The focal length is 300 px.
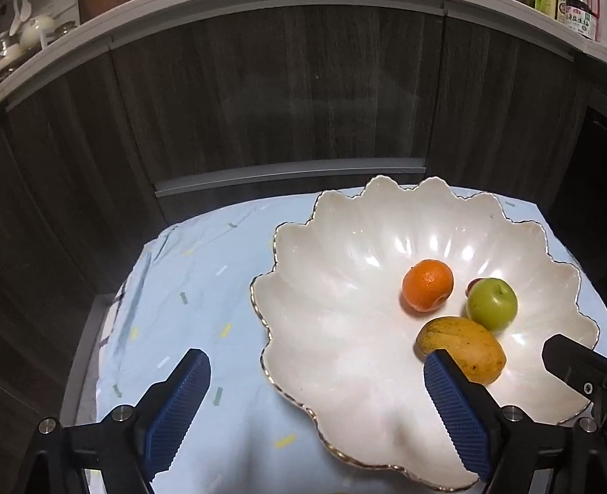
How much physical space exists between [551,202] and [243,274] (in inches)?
31.23

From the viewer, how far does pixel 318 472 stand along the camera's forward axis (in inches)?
6.45

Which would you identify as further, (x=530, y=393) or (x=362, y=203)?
(x=362, y=203)

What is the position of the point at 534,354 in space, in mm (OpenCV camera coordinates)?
(204, 90, 192)

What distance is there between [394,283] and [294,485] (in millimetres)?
200

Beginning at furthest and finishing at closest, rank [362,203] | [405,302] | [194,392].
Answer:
[362,203], [405,302], [194,392]

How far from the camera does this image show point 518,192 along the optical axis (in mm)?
624

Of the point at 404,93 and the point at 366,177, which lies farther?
the point at 366,177

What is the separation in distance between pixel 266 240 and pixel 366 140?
0.335 m

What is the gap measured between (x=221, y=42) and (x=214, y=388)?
497 millimetres

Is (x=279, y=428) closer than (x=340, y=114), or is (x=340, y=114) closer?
(x=279, y=428)

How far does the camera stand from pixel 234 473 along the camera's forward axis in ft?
0.534

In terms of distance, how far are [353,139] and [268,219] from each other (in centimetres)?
28.6

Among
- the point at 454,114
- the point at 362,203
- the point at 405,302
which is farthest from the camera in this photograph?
the point at 454,114

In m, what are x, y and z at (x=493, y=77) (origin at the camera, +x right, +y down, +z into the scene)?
(0.367, -0.347, 0.432)

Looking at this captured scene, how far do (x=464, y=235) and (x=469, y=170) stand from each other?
403mm

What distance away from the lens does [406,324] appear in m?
0.244

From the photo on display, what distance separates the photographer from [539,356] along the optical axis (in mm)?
186

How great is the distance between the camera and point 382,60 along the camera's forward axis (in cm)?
43.4

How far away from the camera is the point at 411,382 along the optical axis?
20.4cm

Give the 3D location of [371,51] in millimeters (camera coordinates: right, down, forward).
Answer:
(111, -339, 425)

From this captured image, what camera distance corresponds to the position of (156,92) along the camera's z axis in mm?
446

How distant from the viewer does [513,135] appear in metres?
0.517
